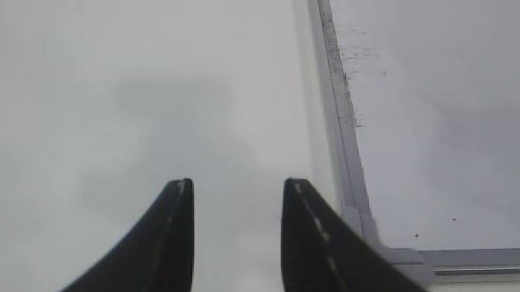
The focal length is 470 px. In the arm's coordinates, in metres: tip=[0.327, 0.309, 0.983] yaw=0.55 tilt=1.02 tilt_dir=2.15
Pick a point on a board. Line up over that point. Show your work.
Board: at (440, 57)
Where the gripper would land: below the image
Gap right in the image ~ 0.165 m
Gap up in the image ~ 0.221 m
Image right, in the arm's axes = (cos(yaw), sin(yaw)) = (cos(0.55), sin(0.55)) = (0.853, 0.523)
Image up, in the arm's axes = (-sin(yaw), cos(yaw)) = (-0.523, 0.853)
Move = gap right * image right + gap up * image up = 0.165 * (0.853, 0.523) + 0.221 * (-0.523, 0.853) = (0.025, 0.275) m
New position = tip + move = (0.327, 0.309) + (0.025, 0.275) = (0.352, 0.584) m
Length of the move = sqrt(0.025**2 + 0.275**2) = 0.276 m
Already lined up (within 0.02 m)? 0.276 >= 0.02, so no
